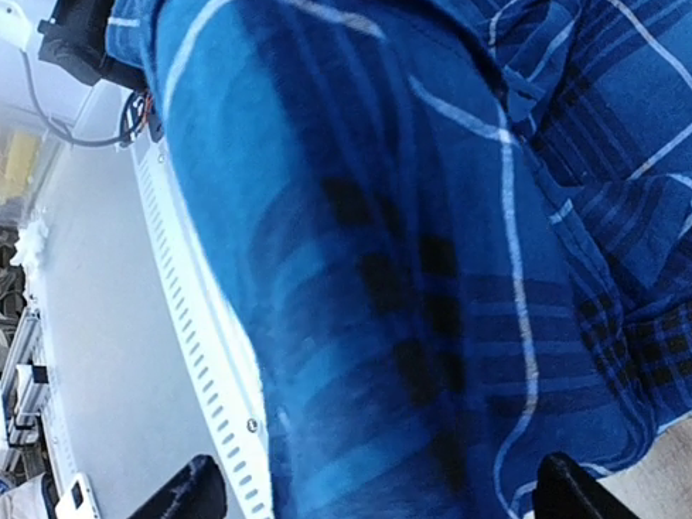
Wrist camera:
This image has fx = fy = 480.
the point at (x=146, y=263) camera distance: 43.9 cm
the point at (x=101, y=263) depth from viewpoint: 51.7 cm
nearer of the point at (x=181, y=351) and the point at (x=691, y=447): The point at (x=691, y=447)
